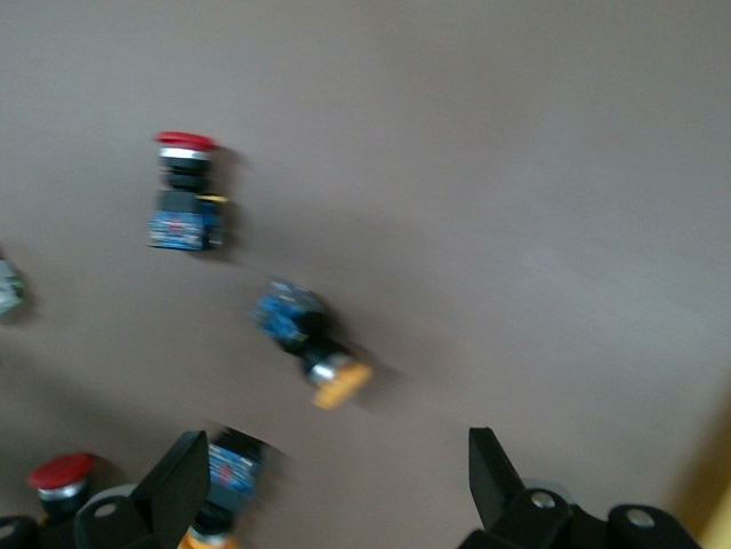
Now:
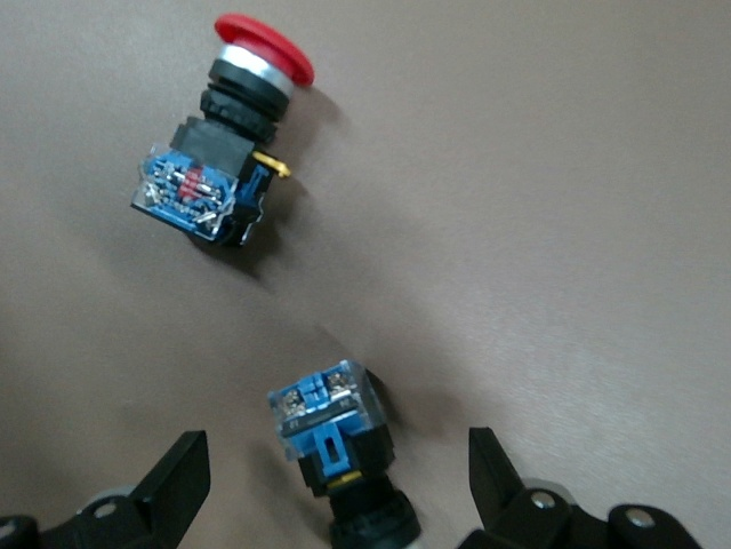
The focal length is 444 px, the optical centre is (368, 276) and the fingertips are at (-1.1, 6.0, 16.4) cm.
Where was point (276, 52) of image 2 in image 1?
[194, 143]
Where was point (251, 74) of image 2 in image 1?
[186, 159]
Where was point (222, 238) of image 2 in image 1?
[204, 246]
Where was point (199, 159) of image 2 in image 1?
[176, 211]
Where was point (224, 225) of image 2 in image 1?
[204, 240]
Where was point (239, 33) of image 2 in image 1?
[172, 141]
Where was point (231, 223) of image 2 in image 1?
[207, 237]
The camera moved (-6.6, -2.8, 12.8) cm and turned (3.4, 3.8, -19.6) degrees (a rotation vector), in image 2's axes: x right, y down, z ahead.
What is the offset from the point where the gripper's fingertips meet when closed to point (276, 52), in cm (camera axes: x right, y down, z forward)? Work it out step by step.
Same point in image 1: (194, 143)
Lens distortion: small
With the camera's turn undone = (194, 143) rotated by (-3.4, -3.8, 19.6) degrees = (215, 112)
Parallax in x = 215 - 276 = -61 px
Pixels from centre = 215 - 368 = -153 px
Depth = (focal length · move right - pixels from centre · move ahead) / parallax = (444 · (-6.6) - (-153) · 12.8) / (-61) = (-2930.4 - (-1958.4)) / (-61) = -972 / (-61) = 15.9 cm
Right of the camera = (x - centre x) · depth / focal length = (276 - 368) · 15.9 / 444 = -3.3 cm
Down from the camera = (y - centre y) · depth / focal length = (52 - 276) · 15.9 / 444 = -8.0 cm
Offset = (right, down, depth) - fingertips = (-3.3, -8.0, 15.9) - (-1.1, 6.0, 16.4) = (-2.2, -14.0, -0.5) cm
Would the fingertips close on that exact spot? no
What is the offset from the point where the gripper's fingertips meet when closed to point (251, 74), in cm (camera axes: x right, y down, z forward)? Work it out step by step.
Same point in image 1: (186, 159)
Lens distortion: small
With the camera's turn undone = (186, 159) rotated by (-3.4, -3.8, 19.6) degrees = (201, 124)
Parallax in x = 201 - 251 = -50 px
Pixels from centre = 201 - 368 = -167 px
Depth = (focal length · move right - pixels from centre · move ahead) / parallax = (444 · (-6.6) - (-167) · 12.8) / (-50) = (-2930.4 - (-2137.6)) / (-50) = -792.8 / (-50) = 15.9 cm
Right of the camera = (x - centre x) · depth / focal length = (251 - 368) · 15.9 / 444 = -4.2 cm
Down from the camera = (y - centre y) · depth / focal length = (74 - 276) · 15.9 / 444 = -7.2 cm
Offset = (right, down, depth) - fingertips = (-4.2, -7.2, 15.9) - (-1.1, 6.0, 16.4) = (-3.1, -13.2, -0.5) cm
Would the fingertips close on that exact spot? no
